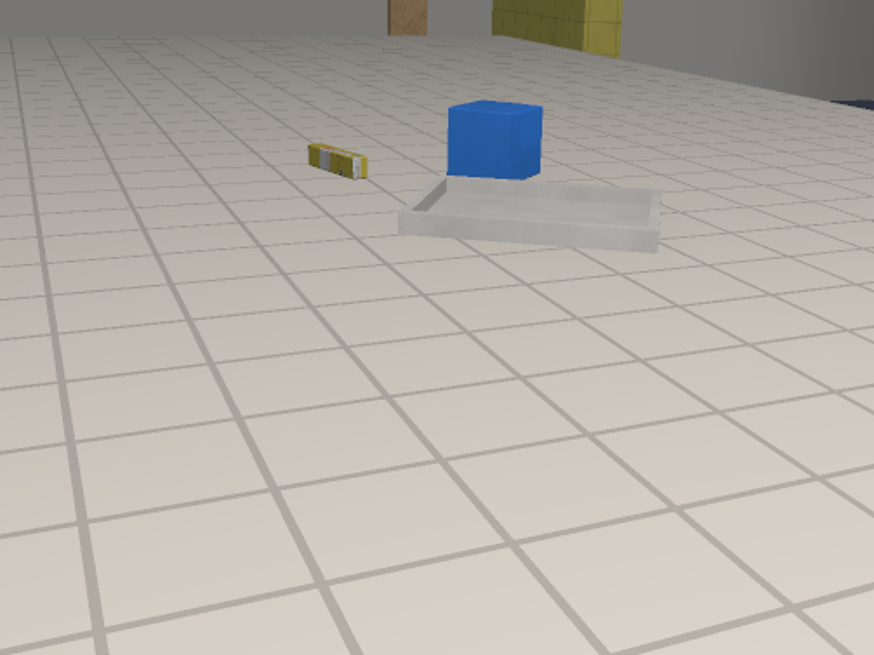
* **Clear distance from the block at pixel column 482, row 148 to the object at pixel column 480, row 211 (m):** 0.037
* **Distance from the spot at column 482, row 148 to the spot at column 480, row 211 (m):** 0.095
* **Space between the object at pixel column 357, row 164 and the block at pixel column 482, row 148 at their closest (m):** 0.052
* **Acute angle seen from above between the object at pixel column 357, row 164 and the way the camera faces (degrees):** 37
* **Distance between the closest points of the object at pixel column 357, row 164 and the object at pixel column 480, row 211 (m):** 0.062
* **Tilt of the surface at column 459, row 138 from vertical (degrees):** 0
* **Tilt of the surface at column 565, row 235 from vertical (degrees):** 0
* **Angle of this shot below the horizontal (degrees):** 20
